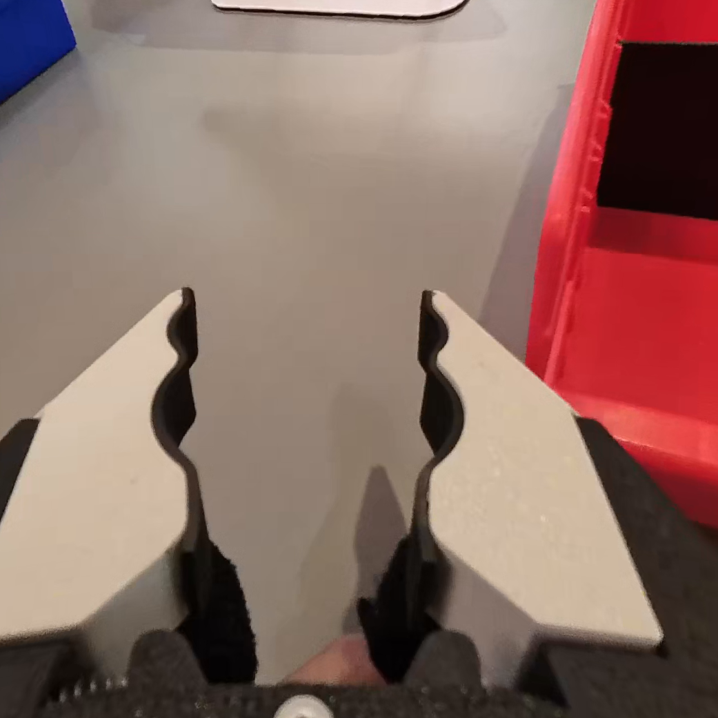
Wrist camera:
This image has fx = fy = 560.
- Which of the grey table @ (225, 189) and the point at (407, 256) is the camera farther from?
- the grey table @ (225, 189)
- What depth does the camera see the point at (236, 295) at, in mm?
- ~255 mm
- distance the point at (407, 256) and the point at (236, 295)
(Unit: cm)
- ~8.2 cm
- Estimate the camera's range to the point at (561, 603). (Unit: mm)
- ~67 mm
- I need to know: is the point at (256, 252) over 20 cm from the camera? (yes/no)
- yes
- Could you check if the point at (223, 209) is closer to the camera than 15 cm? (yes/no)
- no
